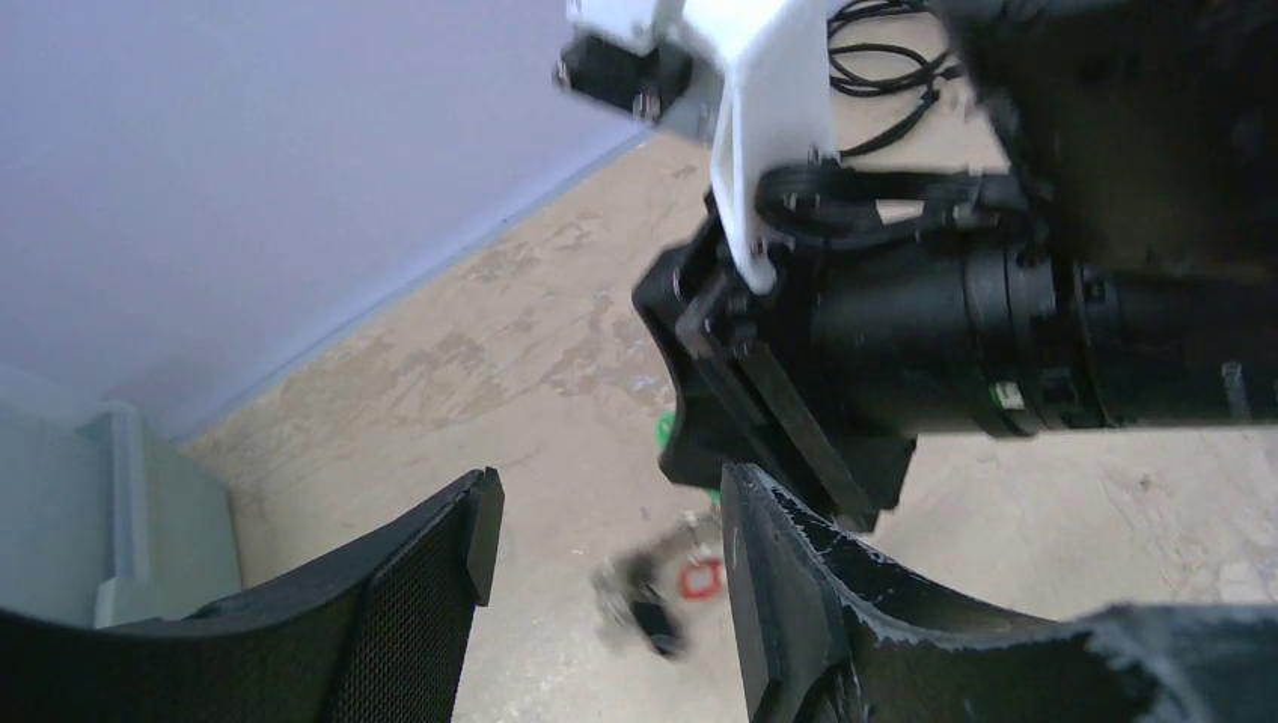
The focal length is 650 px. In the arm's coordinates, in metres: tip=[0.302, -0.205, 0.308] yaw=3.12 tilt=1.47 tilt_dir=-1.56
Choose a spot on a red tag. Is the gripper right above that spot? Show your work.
Red tag: at (703, 577)
Going straight down, the gripper lands at: (754, 690)
Error right in the picture ≈ -0.026 m
Error up in the picture ≈ 0.067 m
Picture right, in the arm's axes = (cos(yaw), sin(yaw)) = (cos(3.12), sin(3.12)) = (-1.000, 0.022)
Picture up, in the arm's axes = (-sin(yaw), cos(yaw)) = (-0.022, -1.000)
Move = error right × picture right + error up × picture up = -0.026 × (-1.000, 0.022) + 0.067 × (-0.022, -1.000) = (0.025, -0.068) m
Goal = tip + move = (0.302, -0.205) + (0.025, -0.068) = (0.327, -0.273) m
Length of the move = √(0.025² + (-0.068)²) = 0.072 m
Lined up (within 0.02 m)? 0.072 ≥ 0.02, so no
